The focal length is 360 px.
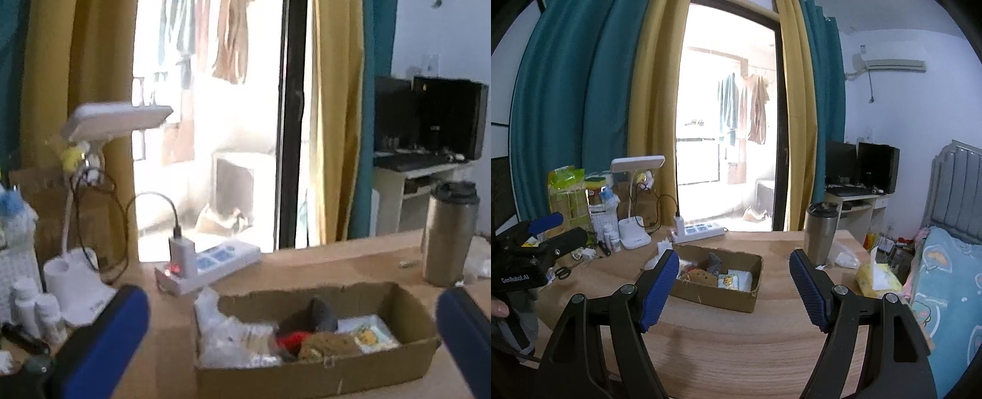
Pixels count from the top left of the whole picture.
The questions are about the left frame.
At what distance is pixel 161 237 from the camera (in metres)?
2.594

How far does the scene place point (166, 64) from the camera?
5.440 feet

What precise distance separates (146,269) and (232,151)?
210.9cm

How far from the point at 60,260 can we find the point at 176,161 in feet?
7.312

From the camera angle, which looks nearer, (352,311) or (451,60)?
(352,311)

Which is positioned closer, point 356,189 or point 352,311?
point 352,311

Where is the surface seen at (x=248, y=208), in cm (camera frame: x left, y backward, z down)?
(-2.1, -265.5, 6.4)

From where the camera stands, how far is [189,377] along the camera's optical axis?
373 millimetres

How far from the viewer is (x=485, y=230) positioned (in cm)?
196.8

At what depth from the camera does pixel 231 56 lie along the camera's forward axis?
1753 millimetres

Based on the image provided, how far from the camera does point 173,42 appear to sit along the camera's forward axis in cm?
160.0

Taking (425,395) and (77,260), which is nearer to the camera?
(425,395)

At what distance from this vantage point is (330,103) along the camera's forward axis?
1.120m

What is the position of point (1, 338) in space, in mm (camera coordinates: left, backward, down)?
(343, -383, 189)

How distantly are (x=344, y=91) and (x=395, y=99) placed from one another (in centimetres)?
78.8

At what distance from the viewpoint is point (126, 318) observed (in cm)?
10.2

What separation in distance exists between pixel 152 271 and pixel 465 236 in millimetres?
530
